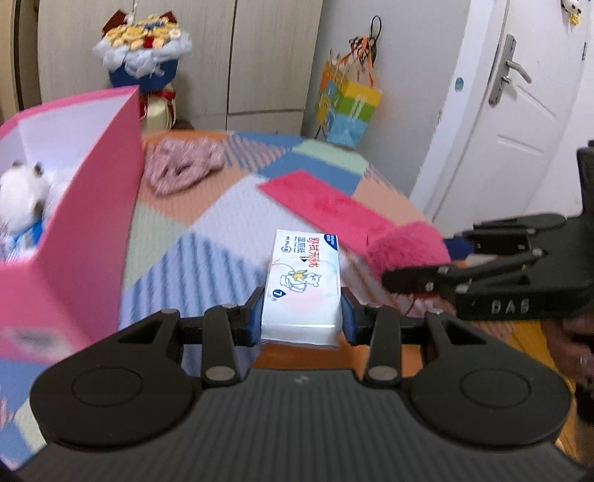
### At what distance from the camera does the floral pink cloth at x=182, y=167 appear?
298 mm

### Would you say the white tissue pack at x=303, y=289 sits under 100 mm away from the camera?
No

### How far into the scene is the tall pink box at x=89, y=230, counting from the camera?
136 mm

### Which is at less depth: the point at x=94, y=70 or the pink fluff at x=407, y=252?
The pink fluff at x=407, y=252

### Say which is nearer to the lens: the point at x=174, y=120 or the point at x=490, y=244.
The point at x=490, y=244

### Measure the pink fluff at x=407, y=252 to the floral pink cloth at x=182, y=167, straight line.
257 mm

